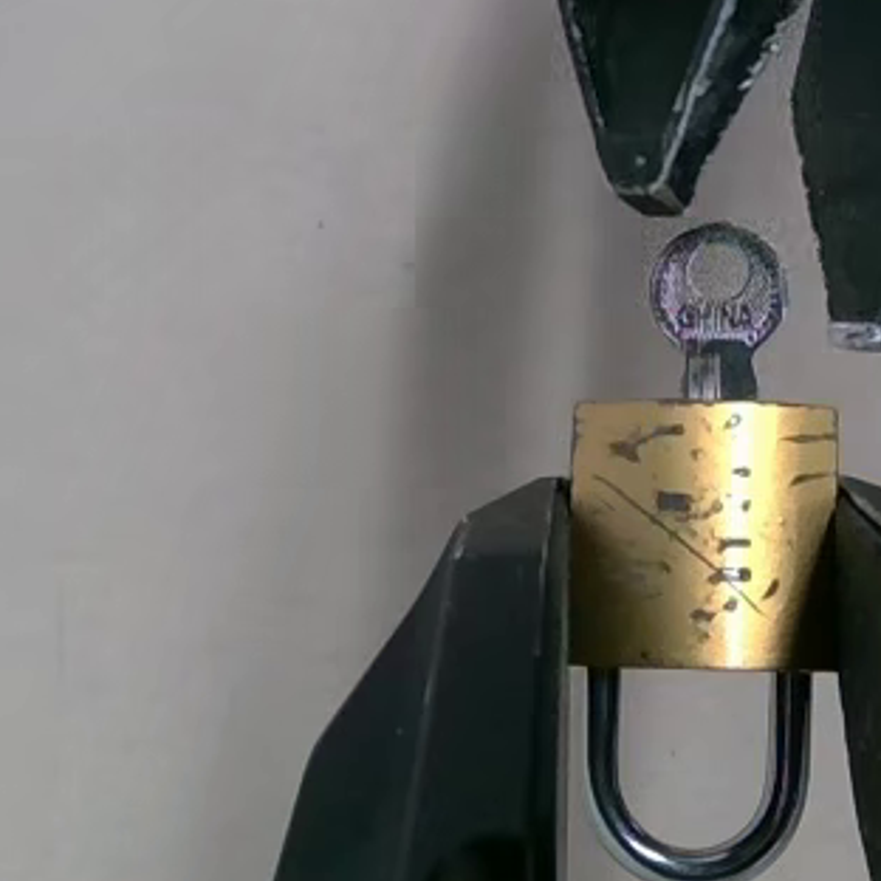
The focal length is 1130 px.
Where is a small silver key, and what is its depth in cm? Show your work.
Position in the image: (718, 275)
Edges: (656, 312), (780, 312)
Size in the image = 780 - 656 = 124 px
Physical size ~ 1.2 cm
Distance = focal length * physical size / size in the image = 1130 * 1.2 / 124 = 10.9 cm
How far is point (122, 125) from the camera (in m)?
0.242
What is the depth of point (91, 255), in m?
0.226
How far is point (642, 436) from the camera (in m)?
0.089
